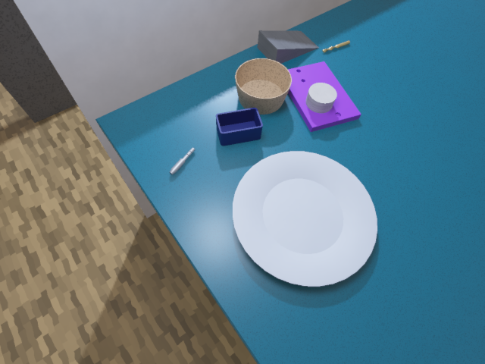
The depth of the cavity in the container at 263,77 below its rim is 0.045 metres.
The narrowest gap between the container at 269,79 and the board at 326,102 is 0.009 metres.
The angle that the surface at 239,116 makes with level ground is 90 degrees.
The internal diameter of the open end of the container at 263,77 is 0.100 metres.
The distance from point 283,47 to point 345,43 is 0.161 metres.
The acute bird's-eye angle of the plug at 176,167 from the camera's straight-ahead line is 29 degrees.
